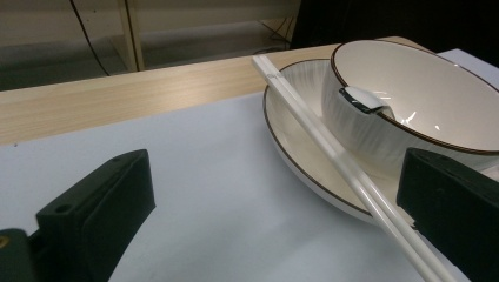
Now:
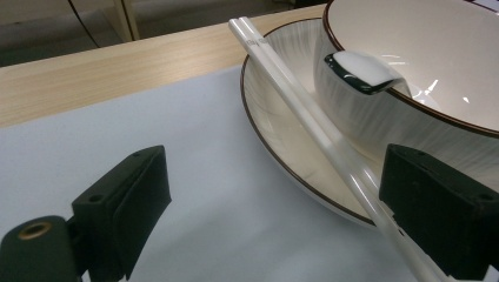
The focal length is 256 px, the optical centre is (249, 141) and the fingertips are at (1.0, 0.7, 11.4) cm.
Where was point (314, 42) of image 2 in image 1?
[322, 78]
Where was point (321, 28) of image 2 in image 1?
[329, 67]
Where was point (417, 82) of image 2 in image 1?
[400, 113]
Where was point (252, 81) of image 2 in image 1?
[271, 106]
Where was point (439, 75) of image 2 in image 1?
[417, 108]
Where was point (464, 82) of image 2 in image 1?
[435, 115]
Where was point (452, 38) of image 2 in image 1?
[425, 80]
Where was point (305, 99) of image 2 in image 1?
[315, 121]
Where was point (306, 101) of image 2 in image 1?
[316, 123]
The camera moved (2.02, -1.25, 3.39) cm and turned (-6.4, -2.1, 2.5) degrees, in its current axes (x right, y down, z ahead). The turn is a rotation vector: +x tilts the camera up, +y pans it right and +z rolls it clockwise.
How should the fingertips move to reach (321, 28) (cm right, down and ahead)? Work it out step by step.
Match in image 1: (329, 67)
Lens distortion: small
Without the rotation = (329, 67) rotated by (6.4, 2.1, -2.5) degrees = (339, 30)
Parallax in x = 339 - 321 = 18 px
Pixels from centre = 339 - 249 = 90 px
Depth = (focal length * move right - pixels from centre * move ahead) / parallax = (256 * 2.02 - 90 * 3.39) / 18 = (517.12 - 305.1) / 18 = 212.02 / 18 = 11.8 cm
Right of the camera = (x - centre x) * depth / focal length = (321 - 249) * 11.8 / 256 = 3.3 cm
Down from the camera = (y - centre y) * depth / focal length = (28 - 141) * 11.8 / 256 = -5.2 cm
From the fingertips = (right, down, depth) - fingertips = (3.3, -5.2, 11.8) - (1.0, 0.7, 11.4) = (2.3, -5.9, 0.4) cm
Is that point where the fingertips would close? no
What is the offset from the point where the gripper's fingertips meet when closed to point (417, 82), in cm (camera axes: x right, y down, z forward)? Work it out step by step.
Match in image 1: (400, 113)
Lens distortion: small
Without the rotation = (400, 113) rotated by (6.4, 2.1, -2.5) degrees = (414, 75)
Parallax in y = 75 - 82 = -7 px, too small to triangulate
Depth ~ 15.6 cm
Right of the camera = (x - centre x) * depth / focal length = (417 - 249) * 15.6 / 256 = 10.2 cm
Down from the camera = (y - centre y) * depth / focal length = (82 - 141) * 15.6 / 256 = -3.6 cm
From the fingertips = (right, down, depth) - fingertips = (10.2, -3.6, 15.6) - (1.0, 0.7, 11.4) = (9.2, -4.3, 4.2) cm
Is that point where the fingertips would close? no
